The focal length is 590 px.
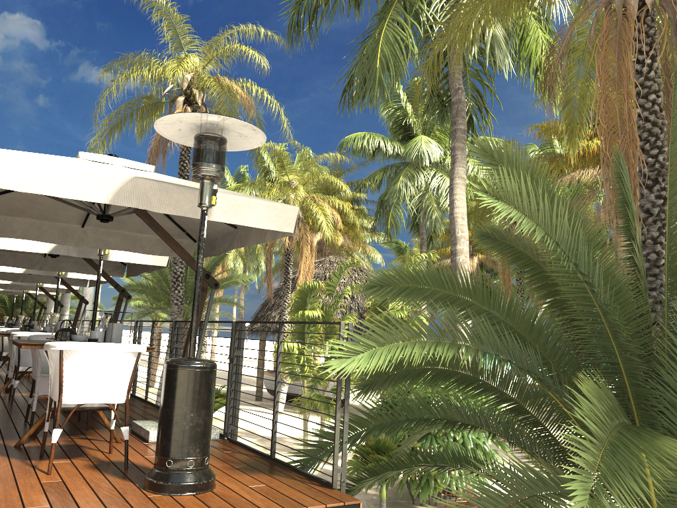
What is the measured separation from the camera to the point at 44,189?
3.58 m

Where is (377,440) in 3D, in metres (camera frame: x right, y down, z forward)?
(0.62, 3.14, 9.29)

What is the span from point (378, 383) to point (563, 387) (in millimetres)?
1922

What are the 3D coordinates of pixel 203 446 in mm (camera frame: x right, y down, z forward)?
(-771, 1162, 3342)

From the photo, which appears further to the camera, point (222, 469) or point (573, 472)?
point (573, 472)

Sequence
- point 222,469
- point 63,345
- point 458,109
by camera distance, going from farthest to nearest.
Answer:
point 458,109
point 222,469
point 63,345

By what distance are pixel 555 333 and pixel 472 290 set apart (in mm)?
883

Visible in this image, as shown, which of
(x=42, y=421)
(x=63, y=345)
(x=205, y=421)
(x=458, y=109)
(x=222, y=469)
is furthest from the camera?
(x=458, y=109)

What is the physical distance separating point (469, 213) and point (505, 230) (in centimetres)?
1526

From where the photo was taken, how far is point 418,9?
1183cm

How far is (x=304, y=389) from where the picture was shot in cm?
1330

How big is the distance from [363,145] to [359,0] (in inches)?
565

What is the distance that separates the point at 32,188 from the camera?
3.55m

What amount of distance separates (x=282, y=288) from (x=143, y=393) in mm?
7783

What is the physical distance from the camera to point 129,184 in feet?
12.7

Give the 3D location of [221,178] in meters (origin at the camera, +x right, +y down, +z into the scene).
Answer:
(-0.73, -0.40, 3.66)

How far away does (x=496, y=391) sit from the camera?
16.3 ft

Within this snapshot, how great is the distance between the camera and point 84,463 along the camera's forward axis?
12.6ft

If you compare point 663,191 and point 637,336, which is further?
point 663,191

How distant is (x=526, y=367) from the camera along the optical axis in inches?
157

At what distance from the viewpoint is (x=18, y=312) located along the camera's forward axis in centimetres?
3033

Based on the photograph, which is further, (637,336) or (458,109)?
(458,109)

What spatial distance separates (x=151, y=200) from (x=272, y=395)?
2370 cm
